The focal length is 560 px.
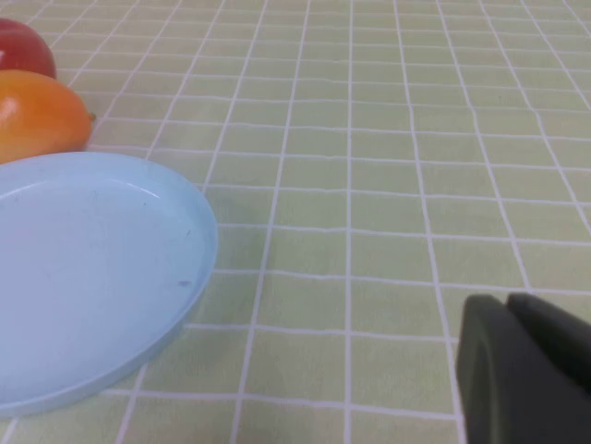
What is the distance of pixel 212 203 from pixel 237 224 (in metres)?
0.028

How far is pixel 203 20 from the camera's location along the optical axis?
612mm

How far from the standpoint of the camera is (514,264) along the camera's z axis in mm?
333

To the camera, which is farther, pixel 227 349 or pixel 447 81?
pixel 447 81

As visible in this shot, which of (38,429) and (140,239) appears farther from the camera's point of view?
(140,239)

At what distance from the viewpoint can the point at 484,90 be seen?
50.1 cm

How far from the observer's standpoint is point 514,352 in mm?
90

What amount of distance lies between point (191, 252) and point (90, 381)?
0.328ft

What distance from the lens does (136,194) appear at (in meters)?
0.366

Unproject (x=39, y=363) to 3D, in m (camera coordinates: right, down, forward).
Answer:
(-0.123, 0.062, 0.273)

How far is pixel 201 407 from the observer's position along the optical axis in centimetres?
25.9

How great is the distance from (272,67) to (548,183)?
0.879ft

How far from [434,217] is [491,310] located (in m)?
0.267

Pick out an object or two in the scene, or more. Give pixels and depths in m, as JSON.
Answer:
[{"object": "blue plate", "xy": [199, 240], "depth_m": 0.334}]

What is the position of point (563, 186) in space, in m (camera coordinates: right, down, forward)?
(0.188, -0.033, 0.394)

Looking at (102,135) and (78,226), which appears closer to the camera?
(78,226)

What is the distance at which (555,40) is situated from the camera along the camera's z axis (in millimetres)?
587

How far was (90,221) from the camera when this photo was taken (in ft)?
1.139
